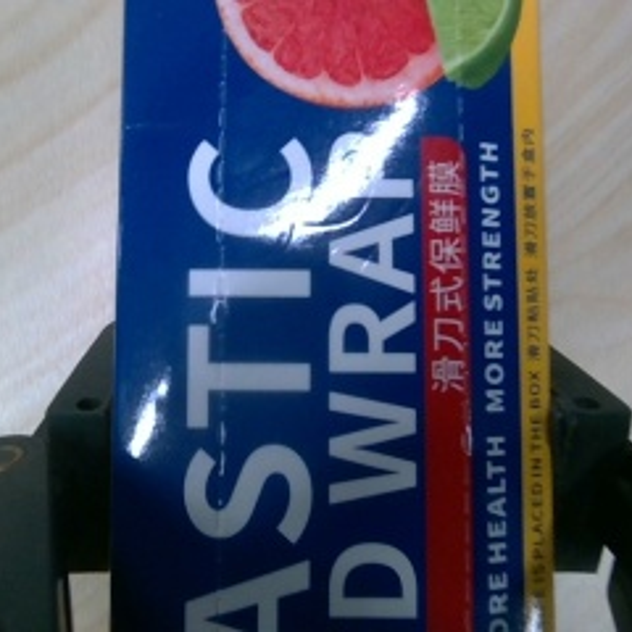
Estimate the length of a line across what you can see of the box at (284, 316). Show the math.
Actual size: about 5.2 cm
Endpoints: (117, 316), (546, 316)
Size in pixels = 546 - 117 = 429 px
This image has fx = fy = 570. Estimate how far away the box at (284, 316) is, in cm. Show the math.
Depth = focal length * actual size / size in pixels = 570 * 5.2 / 429 = 6.9 cm
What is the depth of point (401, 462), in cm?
6.6
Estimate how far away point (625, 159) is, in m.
0.13
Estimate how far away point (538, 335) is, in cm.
6.9
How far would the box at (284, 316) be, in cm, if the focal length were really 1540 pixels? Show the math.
Depth = focal length * actual size / size in pixels = 1540 * 5.2 / 429 = 18.7 cm
